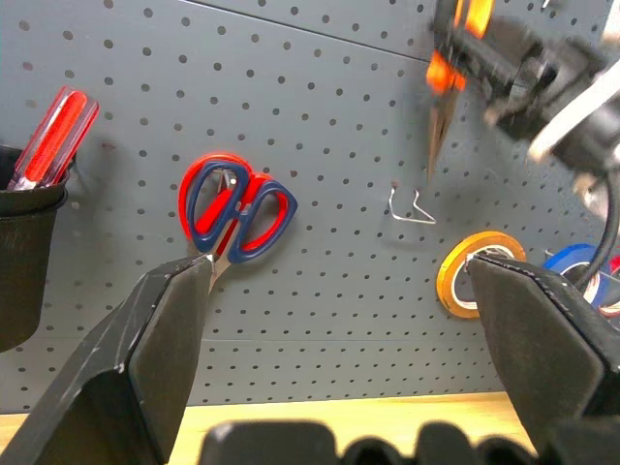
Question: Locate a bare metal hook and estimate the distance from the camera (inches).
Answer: x=413, y=206, 14.9 inches

